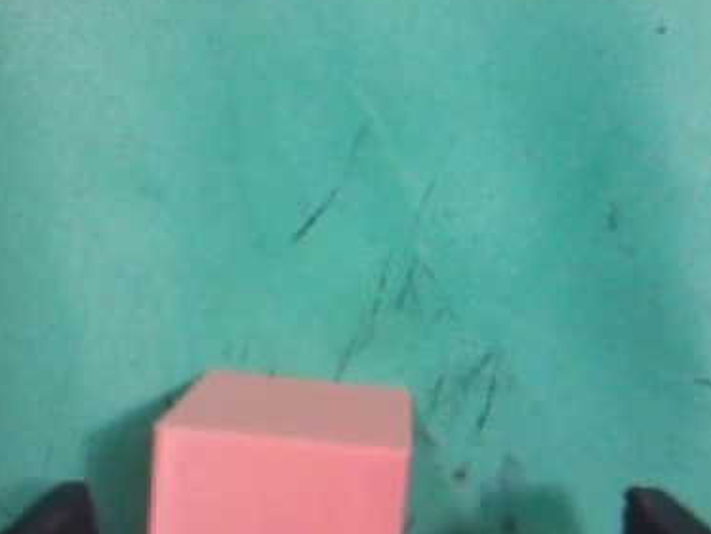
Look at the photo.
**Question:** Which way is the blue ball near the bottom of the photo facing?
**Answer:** It's not a blue ball but a pink block

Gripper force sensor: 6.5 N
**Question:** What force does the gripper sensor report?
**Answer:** 6.5 N

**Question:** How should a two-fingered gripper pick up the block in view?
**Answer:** Center the fingers on two opposite side faces, then close gently and lift straight up.

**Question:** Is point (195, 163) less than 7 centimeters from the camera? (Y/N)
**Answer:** N

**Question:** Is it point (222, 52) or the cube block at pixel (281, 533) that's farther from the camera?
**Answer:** point (222, 52)

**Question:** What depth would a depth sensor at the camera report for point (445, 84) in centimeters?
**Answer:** 14.0 centimeters

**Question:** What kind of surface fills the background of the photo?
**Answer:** A scuffed green surface

